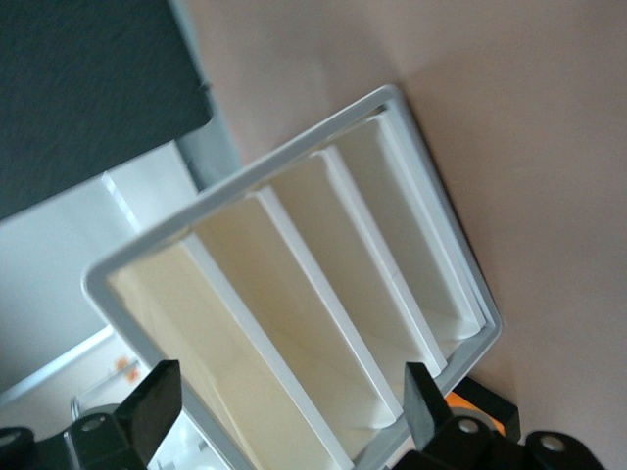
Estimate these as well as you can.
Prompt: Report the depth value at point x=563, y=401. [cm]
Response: 39.8

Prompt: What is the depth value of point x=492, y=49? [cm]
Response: 26.0

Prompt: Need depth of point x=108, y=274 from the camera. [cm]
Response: 23.7

